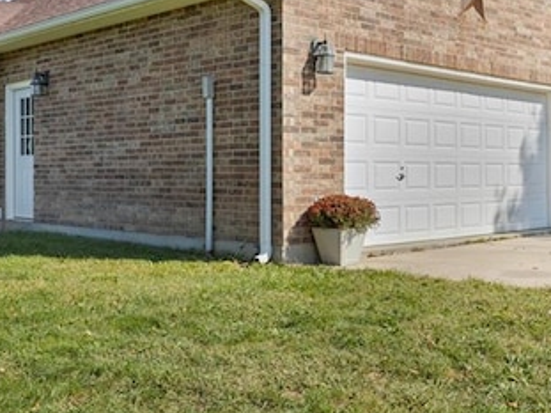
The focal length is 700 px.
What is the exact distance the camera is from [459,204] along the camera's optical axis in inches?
384

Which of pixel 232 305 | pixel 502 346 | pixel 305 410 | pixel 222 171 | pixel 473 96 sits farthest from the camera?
pixel 473 96

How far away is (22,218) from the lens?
1181cm

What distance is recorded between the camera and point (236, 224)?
26.0ft

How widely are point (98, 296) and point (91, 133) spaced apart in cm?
478

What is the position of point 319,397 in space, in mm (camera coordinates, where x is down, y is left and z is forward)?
(964, -227, 3598)

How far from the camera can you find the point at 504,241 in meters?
9.74

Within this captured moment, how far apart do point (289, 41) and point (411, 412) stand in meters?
4.83

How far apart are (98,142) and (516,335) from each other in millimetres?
7041

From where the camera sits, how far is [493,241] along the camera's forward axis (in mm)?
9710

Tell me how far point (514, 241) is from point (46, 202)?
7.12m

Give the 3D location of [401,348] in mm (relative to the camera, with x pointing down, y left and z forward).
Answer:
(868, -777, 4343)

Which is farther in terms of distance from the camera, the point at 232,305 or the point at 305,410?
the point at 232,305

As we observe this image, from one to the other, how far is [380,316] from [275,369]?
4.19 feet

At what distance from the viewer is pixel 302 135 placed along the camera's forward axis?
7.52m

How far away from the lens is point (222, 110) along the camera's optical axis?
8.05m

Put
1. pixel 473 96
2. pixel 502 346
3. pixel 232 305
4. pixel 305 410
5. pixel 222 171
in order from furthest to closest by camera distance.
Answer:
pixel 473 96
pixel 222 171
pixel 232 305
pixel 502 346
pixel 305 410

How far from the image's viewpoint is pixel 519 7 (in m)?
10.4

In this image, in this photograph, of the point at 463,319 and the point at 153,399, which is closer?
the point at 153,399

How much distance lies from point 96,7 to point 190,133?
2.19 meters

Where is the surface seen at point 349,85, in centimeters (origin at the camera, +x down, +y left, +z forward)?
(-144, -89, 822)

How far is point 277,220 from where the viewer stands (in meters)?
7.48

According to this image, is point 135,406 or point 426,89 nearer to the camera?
point 135,406
